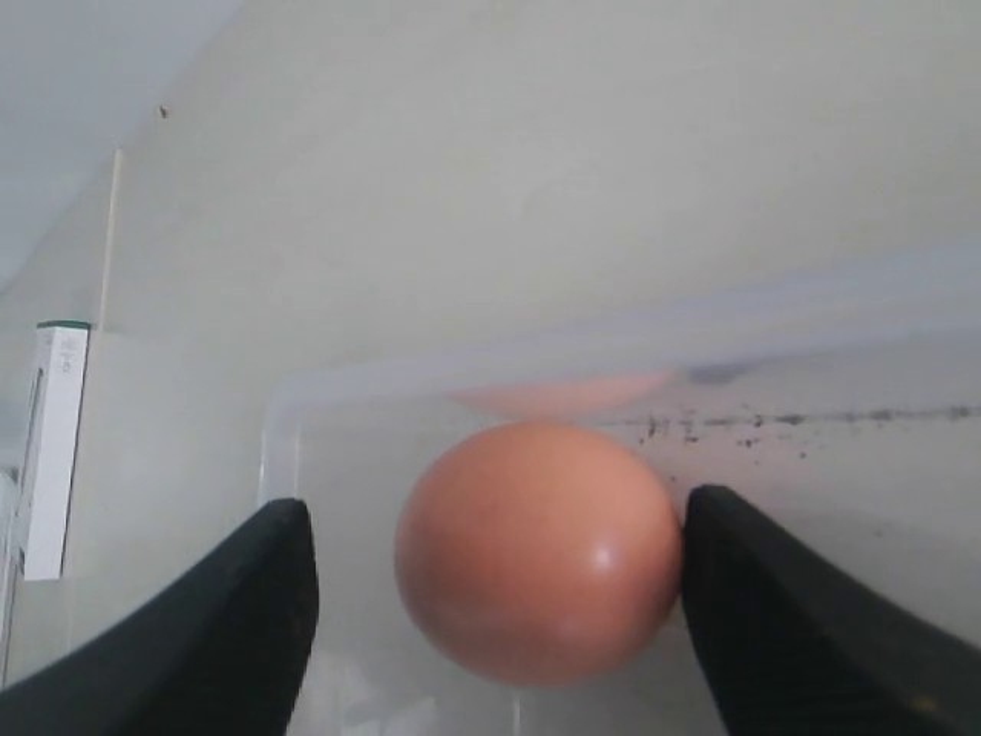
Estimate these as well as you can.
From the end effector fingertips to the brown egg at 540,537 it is 1.7 cm.
